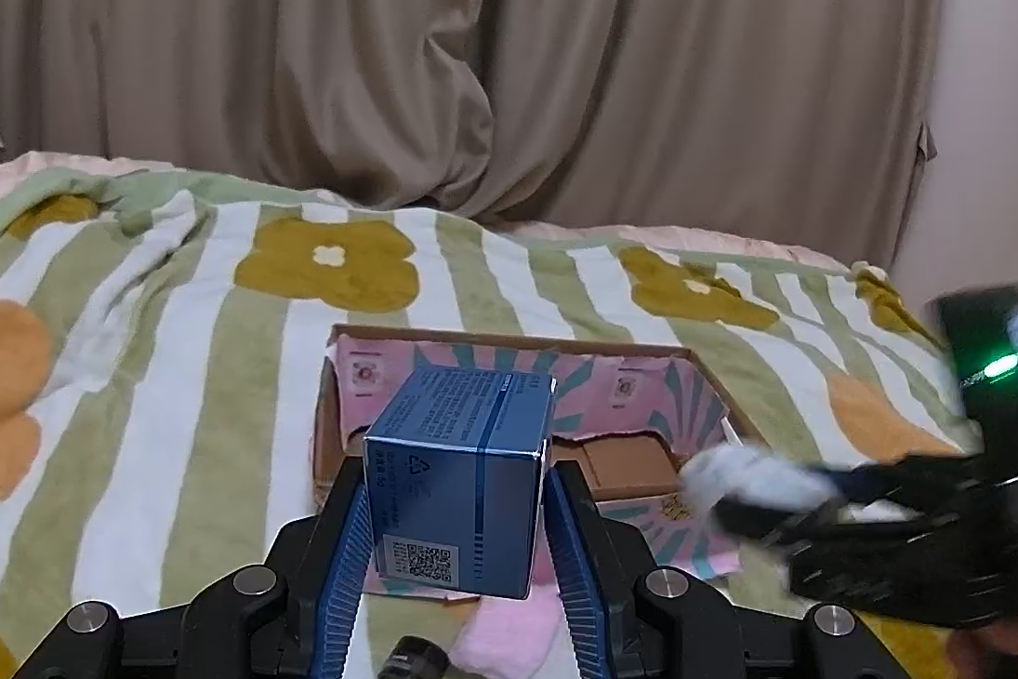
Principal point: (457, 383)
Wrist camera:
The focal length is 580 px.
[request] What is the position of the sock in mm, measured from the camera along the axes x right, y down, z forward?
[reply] [122, 64, 233]
